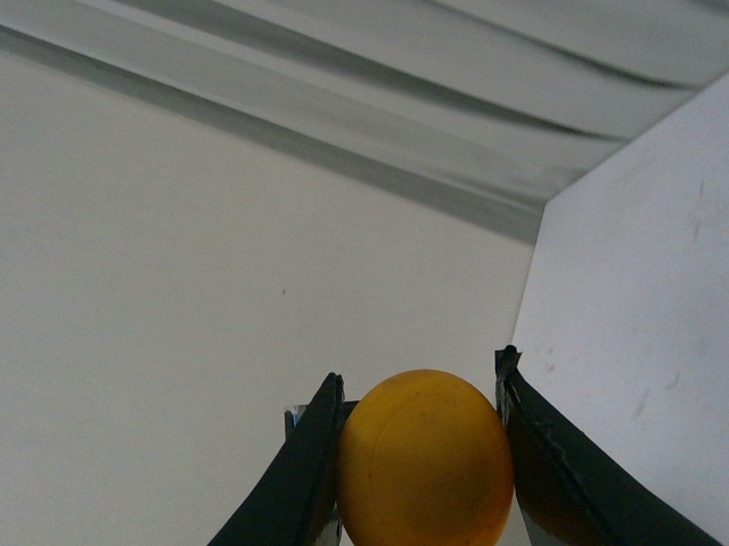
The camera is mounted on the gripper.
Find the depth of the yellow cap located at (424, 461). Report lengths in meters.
I'd estimate 0.081 m.
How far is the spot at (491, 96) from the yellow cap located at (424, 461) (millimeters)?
About 606 mm, straight-line.
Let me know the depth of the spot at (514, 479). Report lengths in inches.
Roughly 3.5 in from the viewpoint.
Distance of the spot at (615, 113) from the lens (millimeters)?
Roughly 572 mm.
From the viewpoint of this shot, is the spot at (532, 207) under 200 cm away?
Yes.
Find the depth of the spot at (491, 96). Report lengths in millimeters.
Depth: 597 mm.
